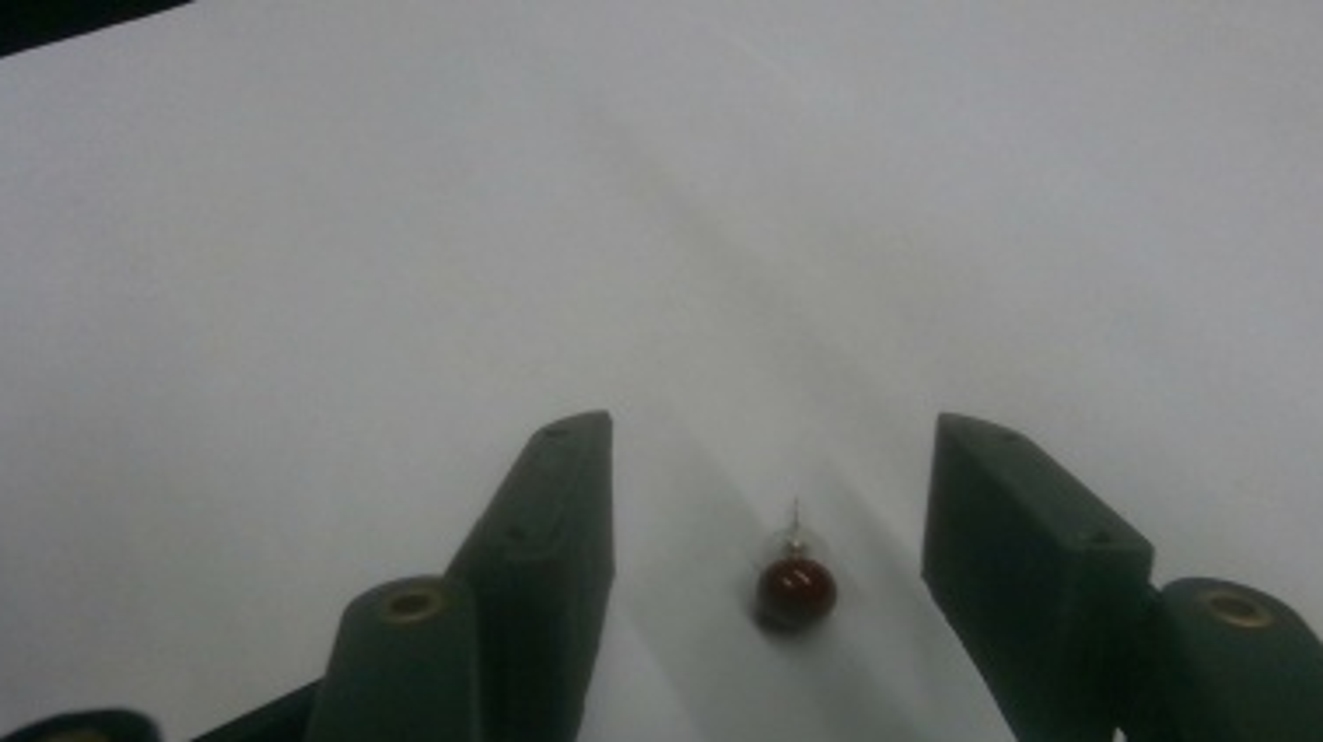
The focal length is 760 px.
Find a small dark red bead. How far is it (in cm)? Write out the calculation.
Location: (792, 589)
Endpoints: (757, 593), (834, 593)
Span in pixels = 834 - 757 = 77 px
Actual span ≈ 1.1 cm
Depth = focal length × actual span / span in pixels = 760 × 1.1 / 77 = 10.9 cm
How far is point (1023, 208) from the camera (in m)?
0.16
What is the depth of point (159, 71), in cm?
18.4
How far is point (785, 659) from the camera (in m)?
0.11
